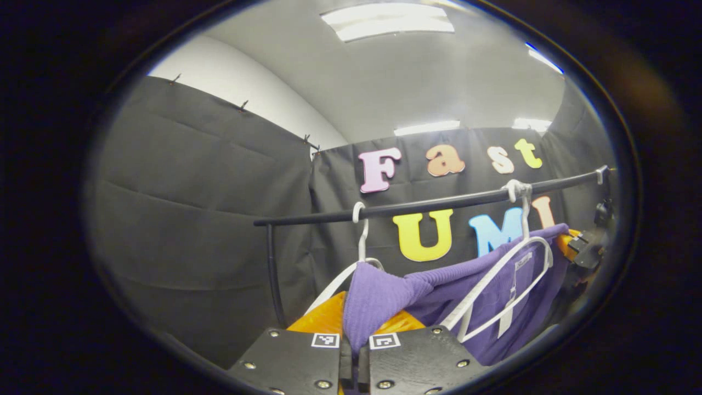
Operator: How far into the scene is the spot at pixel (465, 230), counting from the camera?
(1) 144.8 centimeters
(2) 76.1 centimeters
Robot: (2)
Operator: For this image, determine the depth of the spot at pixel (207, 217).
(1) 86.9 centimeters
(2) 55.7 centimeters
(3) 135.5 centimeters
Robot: (2)
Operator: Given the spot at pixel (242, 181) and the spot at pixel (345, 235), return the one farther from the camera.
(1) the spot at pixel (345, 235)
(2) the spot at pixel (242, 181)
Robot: (1)
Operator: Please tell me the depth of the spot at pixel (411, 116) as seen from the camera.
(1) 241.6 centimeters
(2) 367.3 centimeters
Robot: (1)
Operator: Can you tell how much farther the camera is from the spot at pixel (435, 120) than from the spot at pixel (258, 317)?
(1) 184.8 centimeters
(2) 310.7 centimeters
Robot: (1)
